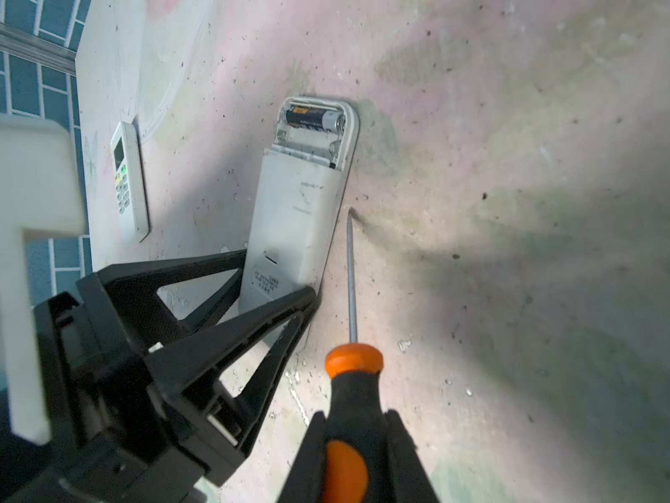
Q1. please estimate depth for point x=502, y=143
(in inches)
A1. Approximately 4.0 inches

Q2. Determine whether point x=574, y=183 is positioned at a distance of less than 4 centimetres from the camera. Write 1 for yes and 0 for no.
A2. 0

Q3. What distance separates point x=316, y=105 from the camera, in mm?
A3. Approximately 155 millimetres

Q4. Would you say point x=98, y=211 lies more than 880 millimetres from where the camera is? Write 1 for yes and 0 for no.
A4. 0

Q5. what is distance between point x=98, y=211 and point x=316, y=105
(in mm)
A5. Approximately 533 millimetres

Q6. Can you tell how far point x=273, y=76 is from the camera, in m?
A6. Approximately 0.190 metres

